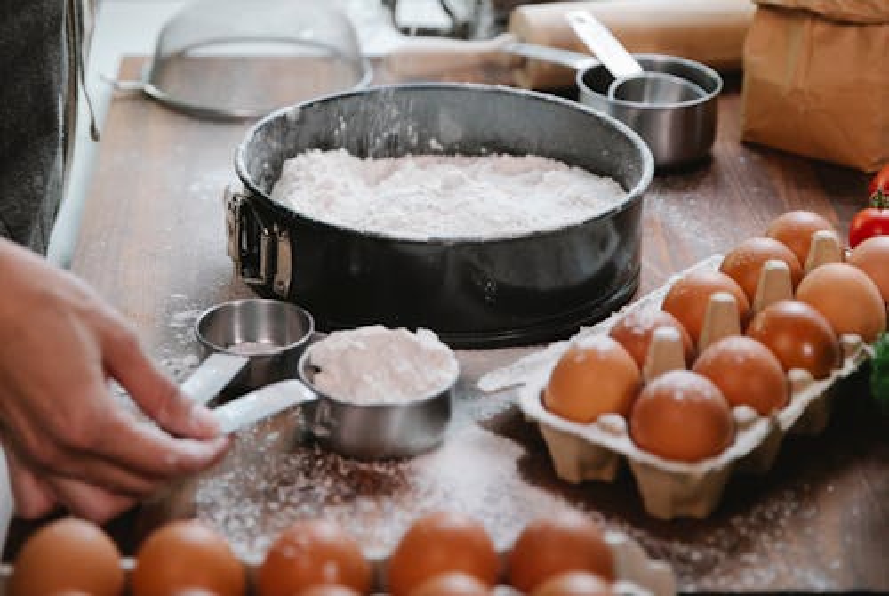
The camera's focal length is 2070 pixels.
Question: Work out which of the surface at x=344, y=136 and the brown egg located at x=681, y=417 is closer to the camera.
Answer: the brown egg located at x=681, y=417

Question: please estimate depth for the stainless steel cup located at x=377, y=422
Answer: 38.4in

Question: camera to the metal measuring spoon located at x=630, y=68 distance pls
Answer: 54.3in

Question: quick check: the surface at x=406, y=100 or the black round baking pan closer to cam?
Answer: the black round baking pan

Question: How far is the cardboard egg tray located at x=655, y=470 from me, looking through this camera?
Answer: 36.4in

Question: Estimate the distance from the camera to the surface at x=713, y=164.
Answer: 53.3in

